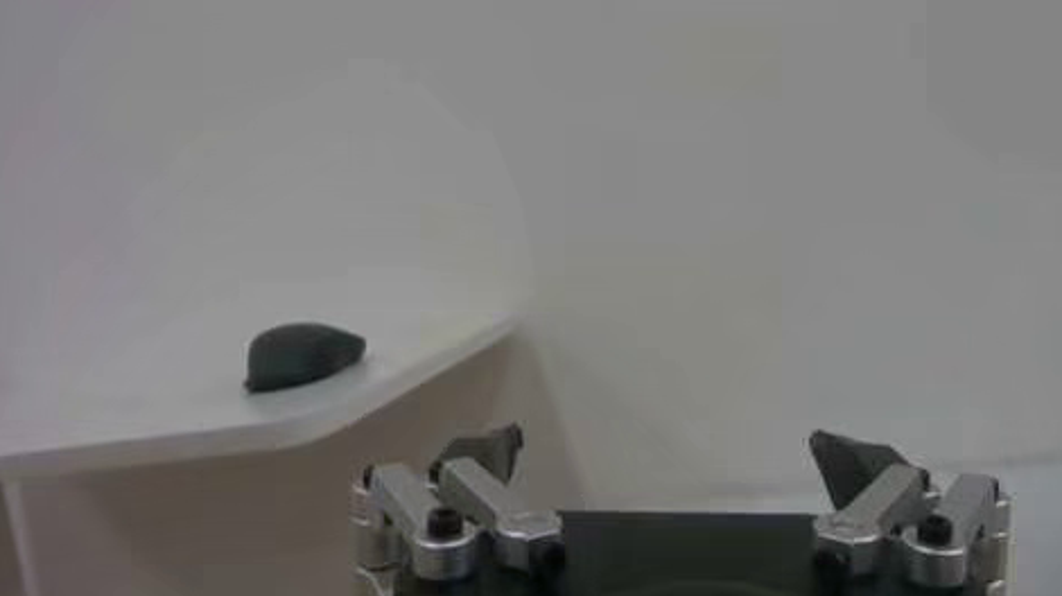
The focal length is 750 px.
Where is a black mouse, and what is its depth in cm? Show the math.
Position in the image: (299, 353)
Edge pixels: (250, 362), (364, 343)
Size in pixels = √((364 − 250)² + (362 − 343)²) = 116 px
Physical size ≈ 8.1 cm
Distance from the camera = focal length × physical size / size in pixels = 750 × 8.1 / 116 = 52.4 cm
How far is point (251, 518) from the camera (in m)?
0.811
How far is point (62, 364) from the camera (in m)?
0.809
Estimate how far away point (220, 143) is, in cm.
74.8
